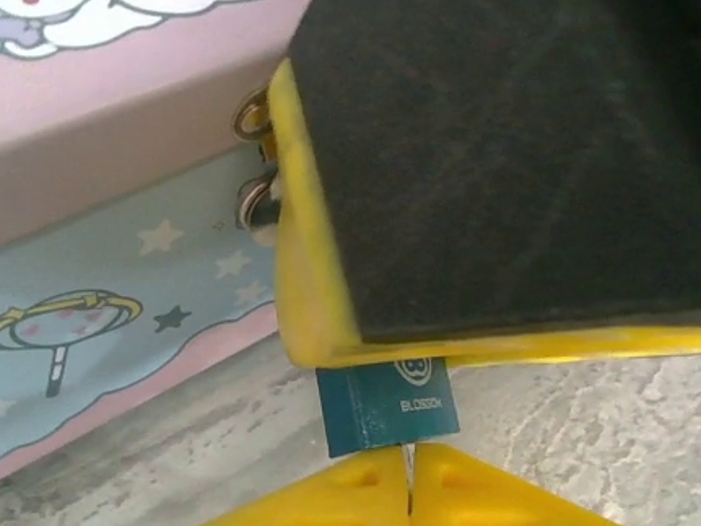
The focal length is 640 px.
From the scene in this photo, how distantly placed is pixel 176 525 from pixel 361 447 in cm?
5.6

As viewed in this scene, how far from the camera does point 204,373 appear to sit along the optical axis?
0.456 feet

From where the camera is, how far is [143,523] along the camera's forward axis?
0.12 metres

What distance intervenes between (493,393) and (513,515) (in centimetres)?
6.7

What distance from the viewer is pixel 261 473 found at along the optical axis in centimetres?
12.8

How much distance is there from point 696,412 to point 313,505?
98mm

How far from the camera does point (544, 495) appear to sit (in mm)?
74

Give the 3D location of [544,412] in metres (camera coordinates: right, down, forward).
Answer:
(0.041, 0.032, 0.133)

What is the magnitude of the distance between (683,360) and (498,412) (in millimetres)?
45

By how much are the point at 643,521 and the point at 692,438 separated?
2.1 cm

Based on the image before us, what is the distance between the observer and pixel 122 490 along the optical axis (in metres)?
0.13

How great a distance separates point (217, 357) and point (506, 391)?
0.201 ft

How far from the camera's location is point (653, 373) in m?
0.14

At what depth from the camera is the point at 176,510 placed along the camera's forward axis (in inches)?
4.91

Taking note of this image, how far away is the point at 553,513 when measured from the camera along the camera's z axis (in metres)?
0.07

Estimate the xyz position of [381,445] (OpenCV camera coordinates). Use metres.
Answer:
(0.004, 0.025, 0.087)

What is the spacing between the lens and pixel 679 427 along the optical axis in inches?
5.16

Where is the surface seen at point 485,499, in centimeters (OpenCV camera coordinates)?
(1.6, 2.7, 7.4)
